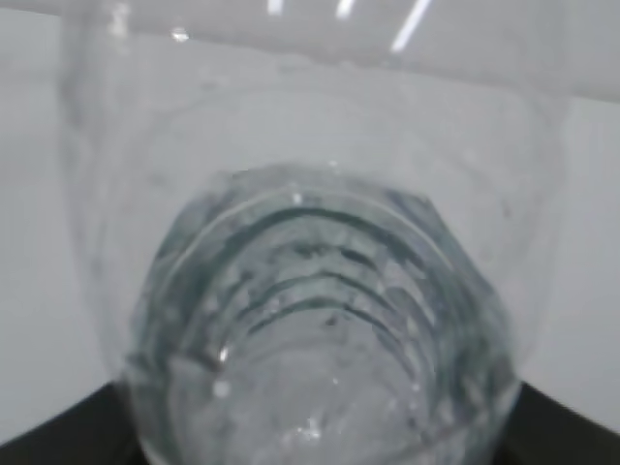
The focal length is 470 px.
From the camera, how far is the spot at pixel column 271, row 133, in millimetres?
333 millimetres
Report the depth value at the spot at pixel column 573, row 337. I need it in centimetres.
20.5 centimetres
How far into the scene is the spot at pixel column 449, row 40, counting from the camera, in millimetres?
389 millimetres
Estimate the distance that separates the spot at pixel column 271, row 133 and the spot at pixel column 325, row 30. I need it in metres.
0.141 metres
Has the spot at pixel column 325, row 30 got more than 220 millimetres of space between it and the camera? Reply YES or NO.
YES
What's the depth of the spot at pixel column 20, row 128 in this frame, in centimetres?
33.1 centimetres
